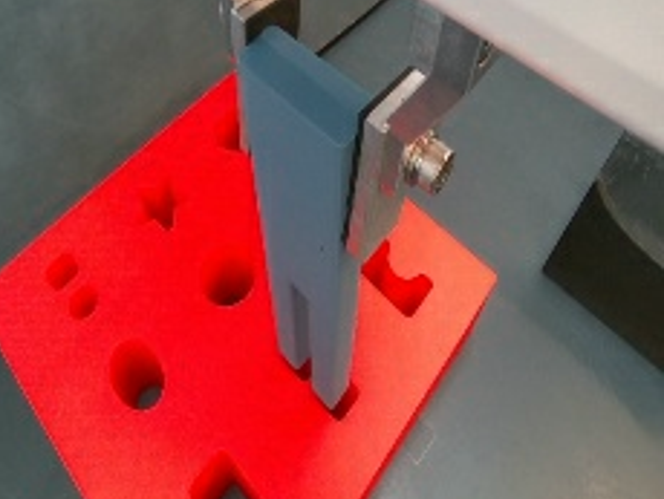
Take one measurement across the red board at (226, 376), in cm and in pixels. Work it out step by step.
Real size ≈ 23.4 cm
Edge pixels: (35, 241), (375, 481)
Size in pixels = √((375 - 35)² + (481 - 241)²) = 416 px
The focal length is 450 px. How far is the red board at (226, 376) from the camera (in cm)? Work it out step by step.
Distance = focal length × real size / size in pixels = 450 × 23.4 / 416 = 25.3 cm
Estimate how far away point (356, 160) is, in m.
0.12
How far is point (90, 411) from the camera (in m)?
0.24
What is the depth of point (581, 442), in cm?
27.7
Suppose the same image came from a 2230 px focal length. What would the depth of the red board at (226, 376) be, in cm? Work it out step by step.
Distance = focal length × real size / size in pixels = 2230 × 23.4 / 416 = 125.4 cm
